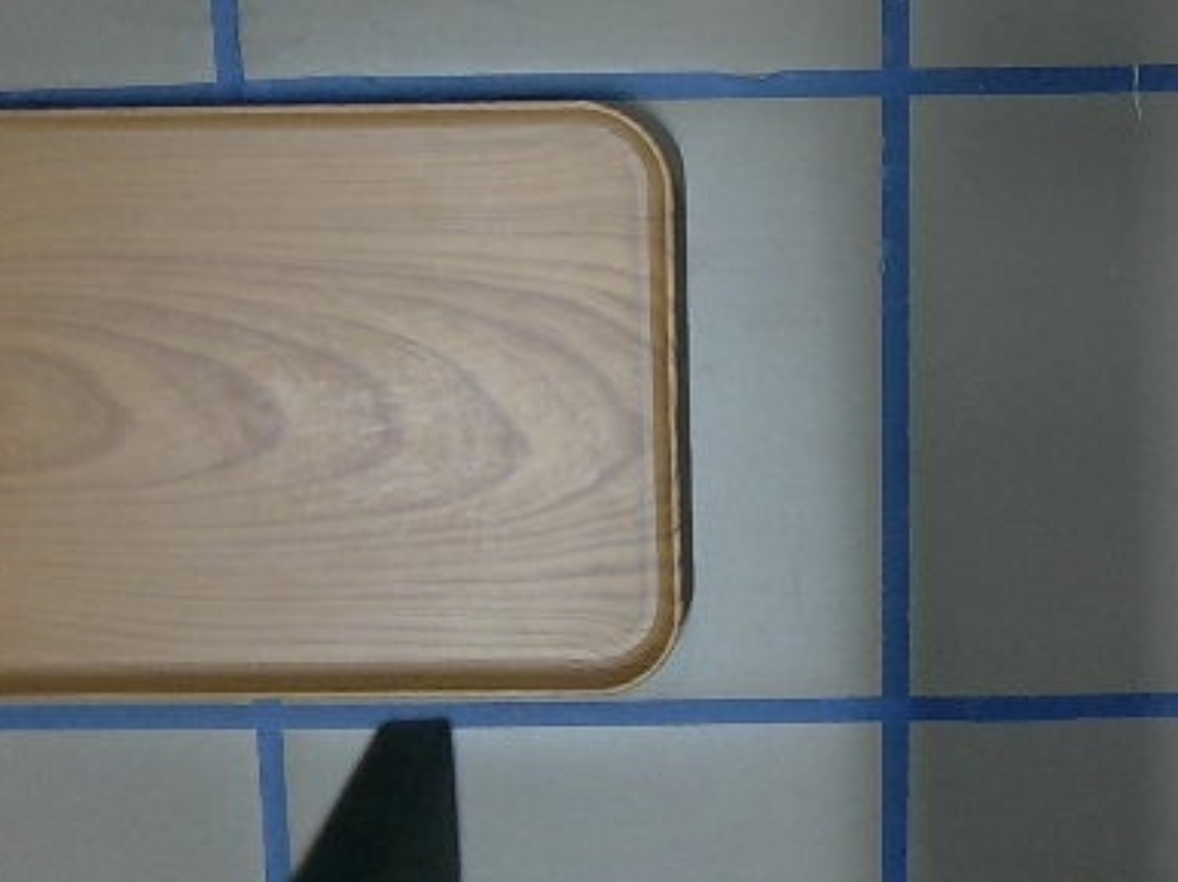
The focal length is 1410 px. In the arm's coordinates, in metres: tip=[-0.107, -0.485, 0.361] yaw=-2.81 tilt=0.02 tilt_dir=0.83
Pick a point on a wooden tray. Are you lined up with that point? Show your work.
Wooden tray: at (242, 401)
Spot straight below the gripper: (816, 283)
Error right in the picture ≈ -0.215 m
Error up in the picture ≈ -0.042 m
Picture right, in the arm's axes = (cos(yaw), sin(yaw)) = (cos(-2.81), sin(-2.81)) = (-0.946, -0.326)
Picture up, in the arm's axes = (-sin(yaw), cos(yaw)) = (0.326, -0.946)
Move = error right * picture right + error up * picture up = -0.215 * (-0.946, -0.326) + (-0.042) * (0.326, -0.946) = (0.190, 0.110) m
Target = tip + move = (-0.107, -0.485) + (0.190, 0.110) = (0.083, -0.375) m
Distance to move = sqrt(0.190^2 + 0.110^2) = 0.220 m
Lined up (within 0.02 m)? 0.220 >= 0.02, so no
